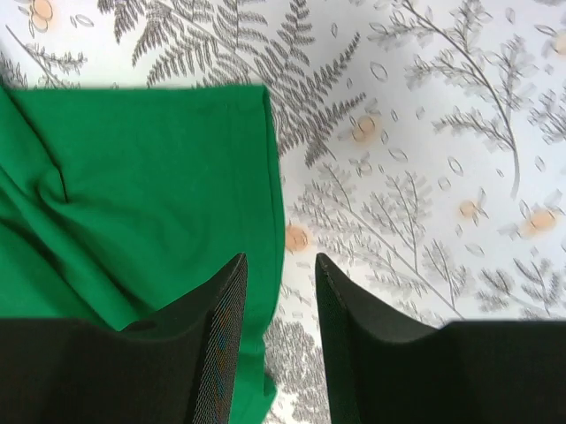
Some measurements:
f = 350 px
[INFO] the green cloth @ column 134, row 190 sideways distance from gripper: Left by 9.2 cm
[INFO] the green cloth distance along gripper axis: 7.1 cm
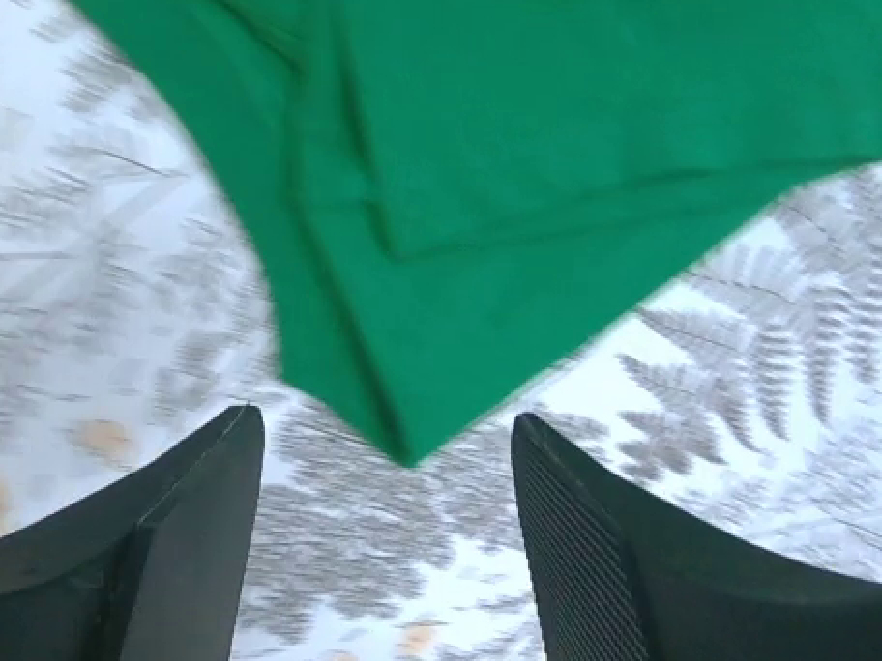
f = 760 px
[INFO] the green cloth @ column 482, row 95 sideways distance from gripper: Right by 2.8 cm
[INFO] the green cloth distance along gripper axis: 10.7 cm
